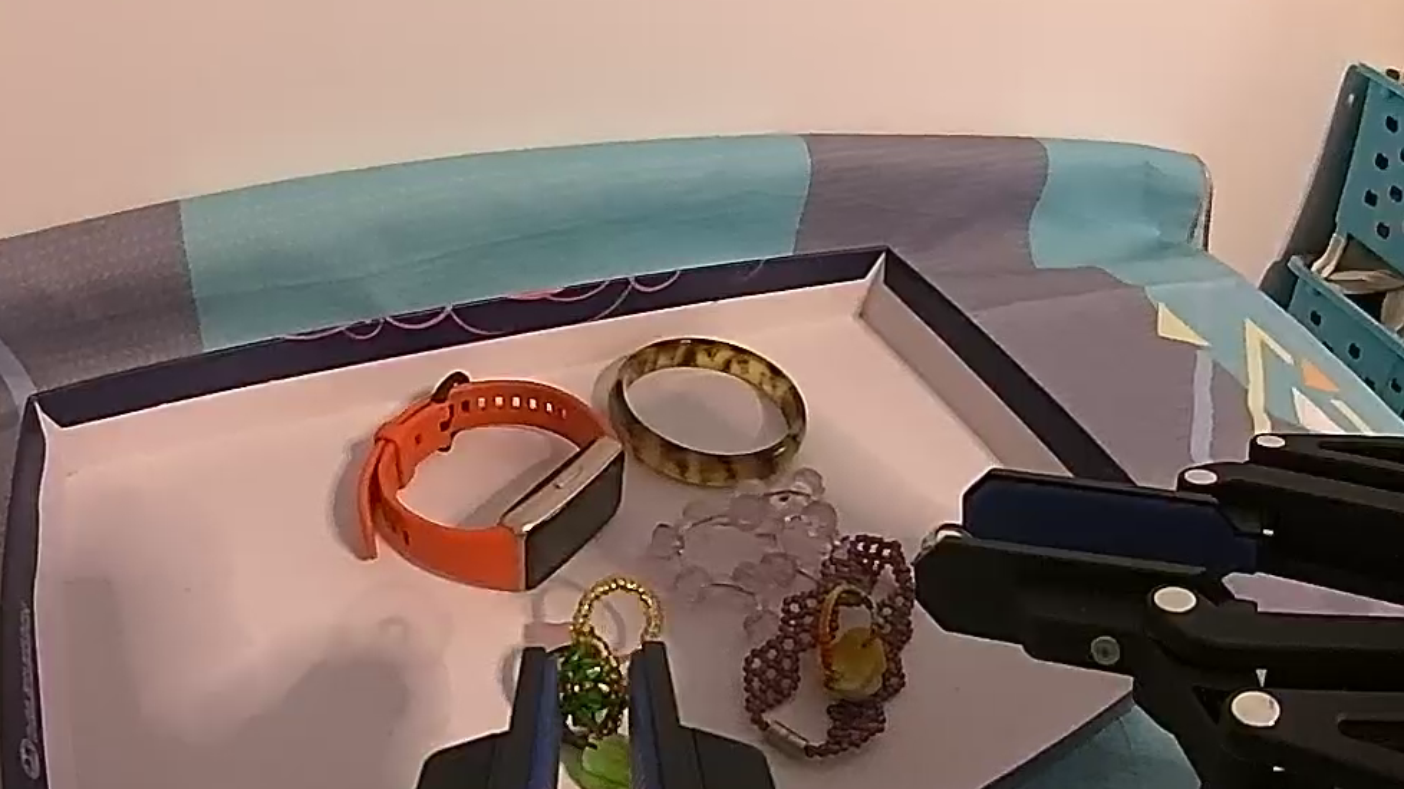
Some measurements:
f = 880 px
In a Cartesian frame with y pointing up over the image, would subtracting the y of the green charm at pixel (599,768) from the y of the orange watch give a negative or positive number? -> positive
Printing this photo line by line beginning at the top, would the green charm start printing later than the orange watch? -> yes
